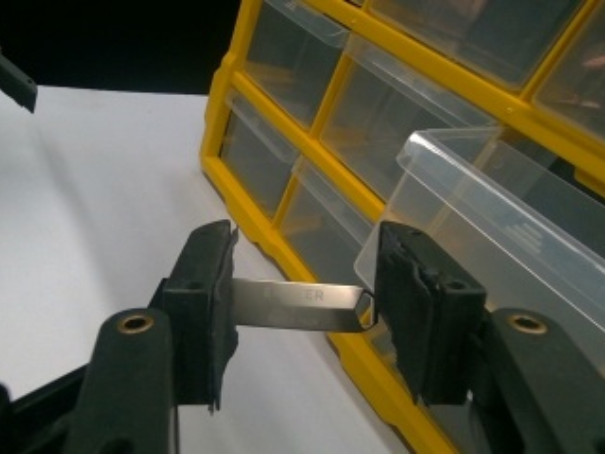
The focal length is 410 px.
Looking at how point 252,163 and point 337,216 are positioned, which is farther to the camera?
point 252,163

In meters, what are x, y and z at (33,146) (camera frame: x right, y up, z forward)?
(-0.264, 0.079, 0.381)

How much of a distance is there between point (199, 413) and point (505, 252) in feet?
0.644

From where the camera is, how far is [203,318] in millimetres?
72

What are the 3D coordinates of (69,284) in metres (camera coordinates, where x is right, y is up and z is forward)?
(-0.168, -0.042, 0.282)

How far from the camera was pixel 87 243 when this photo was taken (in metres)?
0.317

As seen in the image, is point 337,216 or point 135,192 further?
point 135,192

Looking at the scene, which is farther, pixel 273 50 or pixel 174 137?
pixel 174 137

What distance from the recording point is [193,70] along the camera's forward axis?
2.616 feet

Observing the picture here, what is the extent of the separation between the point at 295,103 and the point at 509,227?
226 mm

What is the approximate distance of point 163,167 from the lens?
432mm

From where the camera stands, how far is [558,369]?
2.37 inches

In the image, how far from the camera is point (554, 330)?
0.226 ft

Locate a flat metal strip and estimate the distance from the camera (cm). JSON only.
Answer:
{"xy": [299, 305], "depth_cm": 9.9}

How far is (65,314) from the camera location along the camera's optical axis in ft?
0.866

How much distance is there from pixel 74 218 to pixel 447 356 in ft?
1.106

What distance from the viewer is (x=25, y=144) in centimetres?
37.9

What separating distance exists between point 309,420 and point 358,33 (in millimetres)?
258
